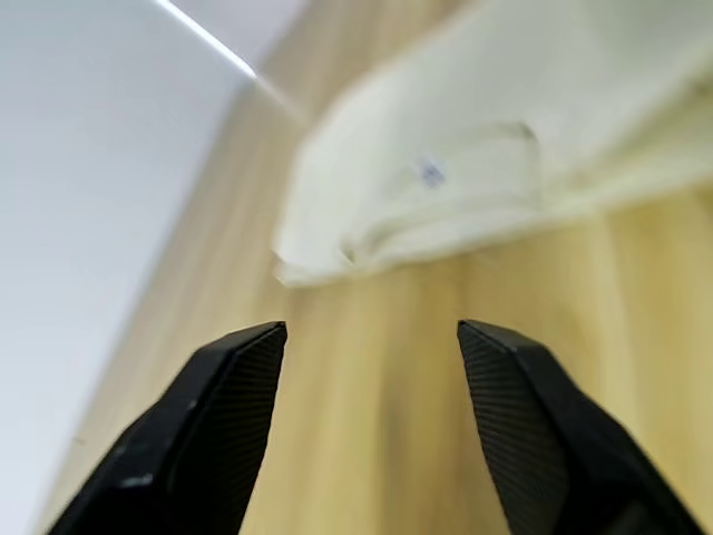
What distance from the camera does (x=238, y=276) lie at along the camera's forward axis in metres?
0.394

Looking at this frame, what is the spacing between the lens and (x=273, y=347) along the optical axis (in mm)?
89

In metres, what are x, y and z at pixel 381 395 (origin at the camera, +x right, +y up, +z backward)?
(0.011, -0.060, -0.194)

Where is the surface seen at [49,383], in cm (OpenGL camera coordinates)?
(-49.0, -14.7, -52.6)

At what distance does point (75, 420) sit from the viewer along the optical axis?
1.765ft

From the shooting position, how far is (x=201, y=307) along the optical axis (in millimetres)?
425

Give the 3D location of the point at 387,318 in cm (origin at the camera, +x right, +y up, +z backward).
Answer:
(1.6, -1.8, -21.3)

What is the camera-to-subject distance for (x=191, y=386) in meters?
0.062

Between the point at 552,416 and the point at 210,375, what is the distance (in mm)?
61

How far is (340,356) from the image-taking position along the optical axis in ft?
0.746

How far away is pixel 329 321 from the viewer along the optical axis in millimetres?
249

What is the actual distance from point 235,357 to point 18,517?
0.704 m

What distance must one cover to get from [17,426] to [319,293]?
22.10 inches

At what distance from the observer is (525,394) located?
0.062 m

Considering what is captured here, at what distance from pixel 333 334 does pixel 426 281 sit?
7.8cm

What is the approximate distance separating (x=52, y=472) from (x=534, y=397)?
72.7cm

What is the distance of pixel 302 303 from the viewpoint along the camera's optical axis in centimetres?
28.0
